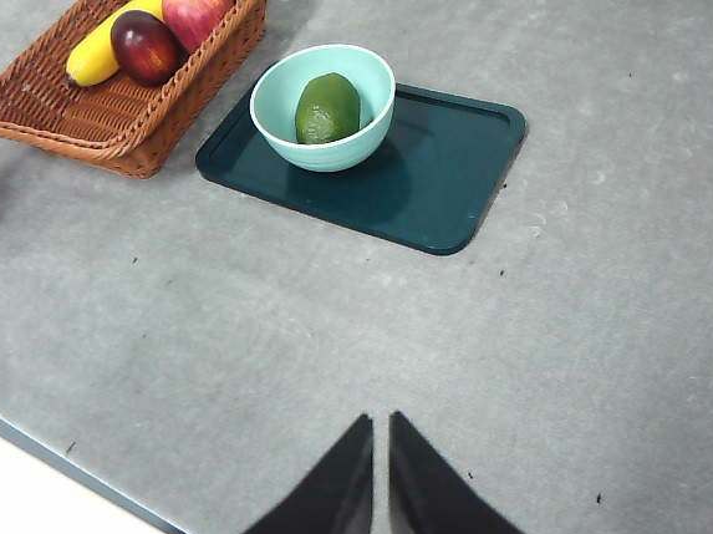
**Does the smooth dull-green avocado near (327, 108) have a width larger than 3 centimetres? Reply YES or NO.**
YES

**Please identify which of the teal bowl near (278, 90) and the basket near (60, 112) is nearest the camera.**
teal bowl

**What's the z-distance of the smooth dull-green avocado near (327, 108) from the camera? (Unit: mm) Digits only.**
454

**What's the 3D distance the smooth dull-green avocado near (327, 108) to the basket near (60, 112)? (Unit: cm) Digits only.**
30.1

